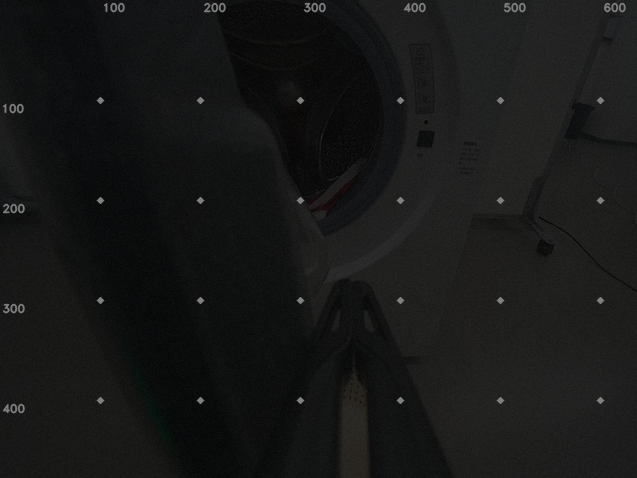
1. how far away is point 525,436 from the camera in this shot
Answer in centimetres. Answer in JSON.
{"value_cm": 49.7}
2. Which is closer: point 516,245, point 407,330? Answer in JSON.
{"value": "point 407,330"}
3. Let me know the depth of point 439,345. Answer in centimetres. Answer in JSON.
{"value_cm": 66.4}
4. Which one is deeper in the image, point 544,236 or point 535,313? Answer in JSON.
{"value": "point 544,236"}
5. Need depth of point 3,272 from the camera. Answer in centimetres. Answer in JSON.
{"value_cm": 82.8}
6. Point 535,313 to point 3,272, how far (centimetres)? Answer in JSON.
{"value_cm": 131.0}
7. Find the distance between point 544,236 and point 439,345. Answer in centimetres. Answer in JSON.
{"value_cm": 61.3}
